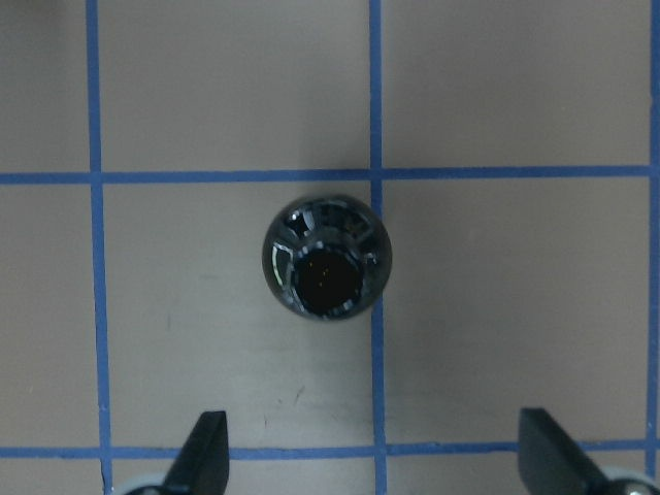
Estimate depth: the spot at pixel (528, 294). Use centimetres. 41.5 cm
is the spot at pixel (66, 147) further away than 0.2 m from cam yes
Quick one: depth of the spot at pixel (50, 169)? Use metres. 0.408 m
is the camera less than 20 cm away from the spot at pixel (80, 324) no
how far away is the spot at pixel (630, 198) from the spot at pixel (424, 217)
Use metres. 0.179 m
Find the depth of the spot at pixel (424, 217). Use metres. 0.411 m
